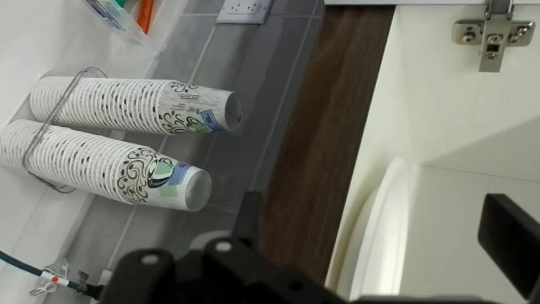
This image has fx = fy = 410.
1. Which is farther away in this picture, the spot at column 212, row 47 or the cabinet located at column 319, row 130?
The spot at column 212, row 47
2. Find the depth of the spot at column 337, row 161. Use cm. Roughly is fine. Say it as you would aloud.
Twenty-seven centimetres
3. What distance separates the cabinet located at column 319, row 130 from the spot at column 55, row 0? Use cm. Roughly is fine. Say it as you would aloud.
Seventy centimetres
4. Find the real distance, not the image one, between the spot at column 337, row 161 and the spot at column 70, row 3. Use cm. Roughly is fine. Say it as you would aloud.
Seventy-four centimetres
